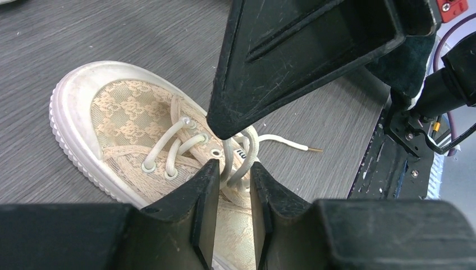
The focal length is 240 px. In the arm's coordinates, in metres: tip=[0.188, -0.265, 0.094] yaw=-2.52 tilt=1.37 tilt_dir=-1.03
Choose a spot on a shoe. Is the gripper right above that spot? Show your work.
Shoe: at (136, 138)
Spot straight below the gripper: (233, 165)
Gap right in the image: about -0.060 m
Gap up in the image: about 0.028 m
Image right, in the arm's axes = (cos(yaw), sin(yaw)) = (cos(-2.52), sin(-2.52)) = (-0.813, -0.582)
Image up, in the arm's axes = (-sin(yaw), cos(yaw)) = (0.582, -0.813)
Move = gap right * image right + gap up * image up = -0.060 * (-0.813, -0.582) + 0.028 * (0.582, -0.813) = (0.065, 0.012) m
Goal = tip + move = (0.188, -0.265) + (0.065, 0.012) = (0.253, -0.253) m
Distance to move = sqrt(0.065^2 + 0.012^2) = 0.066 m
Lined up (within 0.02 m)? 0.066 >= 0.02, so no
